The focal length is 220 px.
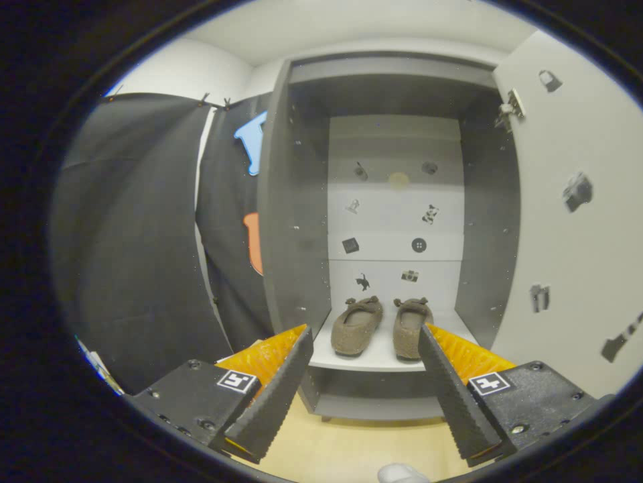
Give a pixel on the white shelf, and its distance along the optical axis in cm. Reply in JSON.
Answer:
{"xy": [372, 359], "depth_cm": 35.2}

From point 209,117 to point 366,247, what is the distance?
1256mm

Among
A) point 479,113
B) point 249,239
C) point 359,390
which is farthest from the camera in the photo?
point 249,239

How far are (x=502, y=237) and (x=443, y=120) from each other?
425 millimetres

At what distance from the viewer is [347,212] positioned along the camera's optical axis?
1.796ft

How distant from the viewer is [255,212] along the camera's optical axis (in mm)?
937

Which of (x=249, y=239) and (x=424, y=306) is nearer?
(x=424, y=306)

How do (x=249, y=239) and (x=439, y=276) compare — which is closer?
(x=439, y=276)

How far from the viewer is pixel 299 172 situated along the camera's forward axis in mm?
383

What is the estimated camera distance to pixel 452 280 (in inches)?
19.24

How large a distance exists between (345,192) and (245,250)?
60.8 cm

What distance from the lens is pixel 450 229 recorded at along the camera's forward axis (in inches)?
18.89

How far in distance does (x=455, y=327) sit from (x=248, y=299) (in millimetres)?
875

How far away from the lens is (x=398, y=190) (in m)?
0.510

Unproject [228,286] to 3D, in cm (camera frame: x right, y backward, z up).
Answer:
(-47.0, -99.8, -24.1)

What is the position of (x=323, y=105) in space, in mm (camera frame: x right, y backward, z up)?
(-15, -464, 399)

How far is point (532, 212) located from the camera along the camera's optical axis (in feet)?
0.607

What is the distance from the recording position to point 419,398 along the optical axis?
354 mm
